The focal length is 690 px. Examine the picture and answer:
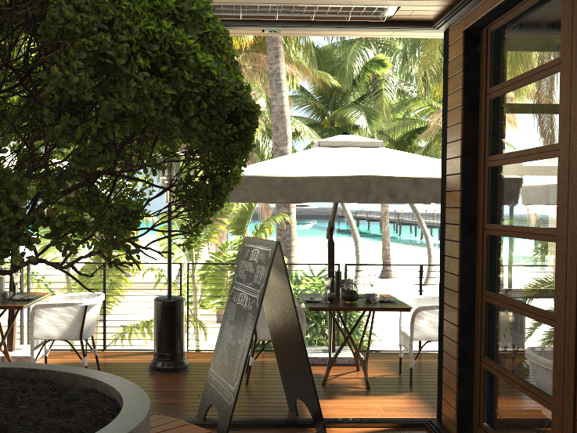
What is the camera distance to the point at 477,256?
15.9 feet

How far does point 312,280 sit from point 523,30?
28.6 feet

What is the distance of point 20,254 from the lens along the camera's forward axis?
167 cm

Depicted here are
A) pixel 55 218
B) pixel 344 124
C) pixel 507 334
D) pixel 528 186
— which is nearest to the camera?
pixel 55 218

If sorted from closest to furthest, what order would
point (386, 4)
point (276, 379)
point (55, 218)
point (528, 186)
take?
point (55, 218) → point (528, 186) → point (386, 4) → point (276, 379)

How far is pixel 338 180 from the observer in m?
5.41

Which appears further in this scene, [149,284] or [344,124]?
[344,124]

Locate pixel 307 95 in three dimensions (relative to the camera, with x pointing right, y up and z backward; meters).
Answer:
(0.92, 6.06, -34.93)

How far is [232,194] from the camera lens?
17.6 feet

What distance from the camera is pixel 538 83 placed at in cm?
400

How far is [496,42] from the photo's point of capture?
15.2ft

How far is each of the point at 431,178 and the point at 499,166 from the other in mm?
947

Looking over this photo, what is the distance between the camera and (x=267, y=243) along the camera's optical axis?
15.8ft

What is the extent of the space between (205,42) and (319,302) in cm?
452

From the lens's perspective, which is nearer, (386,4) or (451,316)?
(386,4)

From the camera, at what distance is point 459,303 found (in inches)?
192

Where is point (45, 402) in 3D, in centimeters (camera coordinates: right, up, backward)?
(-98, -75, -274)

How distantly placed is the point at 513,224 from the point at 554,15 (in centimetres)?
123

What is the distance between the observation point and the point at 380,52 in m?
34.8

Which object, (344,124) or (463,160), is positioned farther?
(344,124)

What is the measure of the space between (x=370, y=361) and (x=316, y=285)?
4.93m

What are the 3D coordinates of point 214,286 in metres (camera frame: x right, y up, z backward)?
(-1.44, -1.35, -13.32)

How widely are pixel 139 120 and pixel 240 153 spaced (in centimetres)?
45
